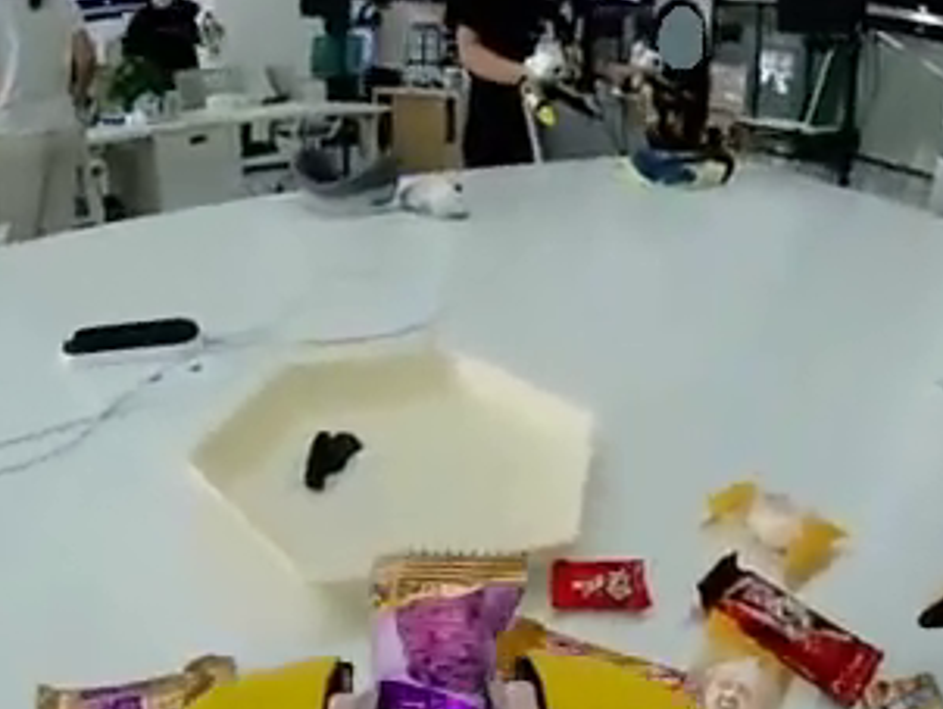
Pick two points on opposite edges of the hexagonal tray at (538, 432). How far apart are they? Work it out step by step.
Real size ≈ 20.7 cm
Opposite edges: (214, 489), (593, 425)
Apparent size = sqrt((593 - 214)^2 + (489 - 425)^2) = 384 px
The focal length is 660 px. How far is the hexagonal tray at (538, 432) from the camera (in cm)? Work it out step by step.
Distance = focal length * real size / apparent size = 660 * 20.7 / 384 = 35.6 cm
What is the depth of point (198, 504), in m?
0.336
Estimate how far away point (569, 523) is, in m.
0.281
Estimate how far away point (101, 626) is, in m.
0.250
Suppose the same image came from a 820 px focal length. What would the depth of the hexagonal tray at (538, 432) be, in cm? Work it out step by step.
Distance = focal length * real size / apparent size = 820 * 20.7 / 384 = 44.2 cm
